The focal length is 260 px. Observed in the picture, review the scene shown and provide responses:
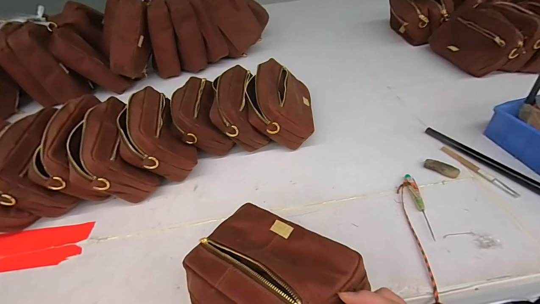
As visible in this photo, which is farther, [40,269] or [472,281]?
[40,269]

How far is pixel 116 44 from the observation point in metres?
0.667

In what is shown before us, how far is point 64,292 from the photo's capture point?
1.163 ft

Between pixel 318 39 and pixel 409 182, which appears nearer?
pixel 409 182

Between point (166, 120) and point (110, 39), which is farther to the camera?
point (110, 39)

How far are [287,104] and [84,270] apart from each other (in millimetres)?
415

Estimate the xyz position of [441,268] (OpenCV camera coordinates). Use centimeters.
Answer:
(22.2, 15.1, 33.3)

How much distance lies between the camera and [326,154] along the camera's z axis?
0.513 m

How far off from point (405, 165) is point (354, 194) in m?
0.124

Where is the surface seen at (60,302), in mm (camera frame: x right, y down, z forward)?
(-280, 201, 345)

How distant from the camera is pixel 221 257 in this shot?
0.271 meters

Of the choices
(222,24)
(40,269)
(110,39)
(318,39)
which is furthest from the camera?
(318,39)

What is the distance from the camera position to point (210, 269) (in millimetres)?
263

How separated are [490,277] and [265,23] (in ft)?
2.890

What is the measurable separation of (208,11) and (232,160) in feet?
1.561

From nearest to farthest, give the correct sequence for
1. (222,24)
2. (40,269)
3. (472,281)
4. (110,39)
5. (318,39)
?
(472,281), (40,269), (110,39), (222,24), (318,39)

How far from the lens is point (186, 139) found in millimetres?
470

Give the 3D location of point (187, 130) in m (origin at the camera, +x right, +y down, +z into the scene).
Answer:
(-0.149, -0.038, 0.464)

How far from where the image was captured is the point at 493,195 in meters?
0.404

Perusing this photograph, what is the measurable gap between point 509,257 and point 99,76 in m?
0.933

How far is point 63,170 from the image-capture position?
397mm

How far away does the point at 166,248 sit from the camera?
392 millimetres

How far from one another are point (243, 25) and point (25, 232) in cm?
74.3
